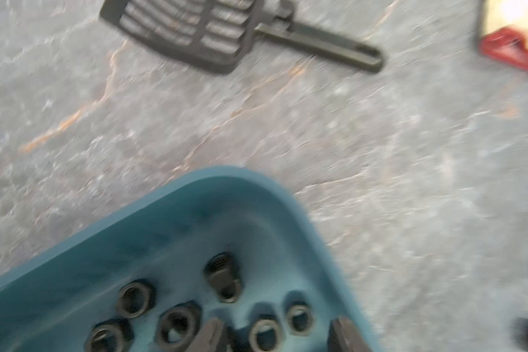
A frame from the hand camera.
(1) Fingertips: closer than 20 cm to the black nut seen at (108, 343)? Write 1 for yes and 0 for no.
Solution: 1
